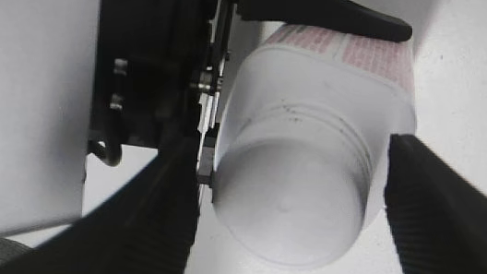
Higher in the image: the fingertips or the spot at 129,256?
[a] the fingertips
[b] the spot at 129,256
a
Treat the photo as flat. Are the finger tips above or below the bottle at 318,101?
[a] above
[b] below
b
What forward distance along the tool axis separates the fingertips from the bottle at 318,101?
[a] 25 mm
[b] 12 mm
b
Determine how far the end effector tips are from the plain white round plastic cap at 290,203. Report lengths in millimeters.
11 mm
